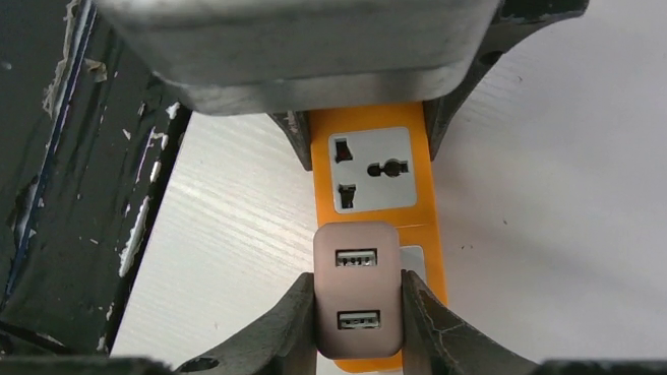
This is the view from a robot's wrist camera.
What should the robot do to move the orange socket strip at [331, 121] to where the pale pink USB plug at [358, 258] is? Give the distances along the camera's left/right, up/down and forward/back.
0.012m to the right, 0.054m down, 0.055m back
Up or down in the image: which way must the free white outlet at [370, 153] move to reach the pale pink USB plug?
down
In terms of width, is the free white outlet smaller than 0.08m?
yes
